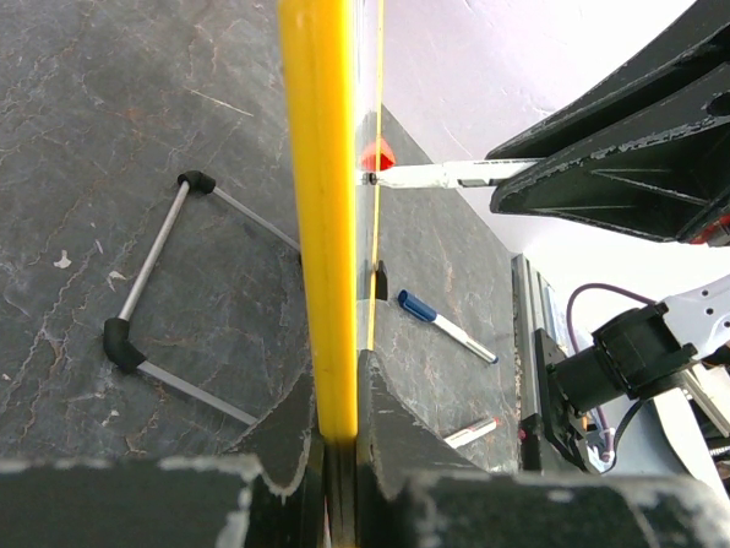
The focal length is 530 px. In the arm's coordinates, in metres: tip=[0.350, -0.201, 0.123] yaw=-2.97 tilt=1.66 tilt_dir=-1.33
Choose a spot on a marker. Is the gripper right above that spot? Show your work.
Marker: pixel (419, 309)
Spot straight below the gripper: (154, 503)
Gap right in the image ≈ 0.189 m
Gap up in the image ≈ 0.233 m
Image right, in the arm's axes = (cos(yaw), sin(yaw)) = (cos(-2.97), sin(-2.97)) = (-0.985, -0.171)
Image up, in the arm's axes = (-sin(yaw), cos(yaw)) = (0.171, -0.985)
Move = gap right * image right + gap up * image up = 0.189 * (-0.985, -0.171) + 0.233 * (0.171, -0.985) = (-0.146, -0.262) m
Target = tip + move = (0.350, -0.201) + (-0.146, -0.262) = (0.204, -0.463) m
Distance to move = sqrt((-0.146)^2 + (-0.262)^2) = 0.300 m
Lined up (within 0.02 m)? 0.300 >= 0.02, so no
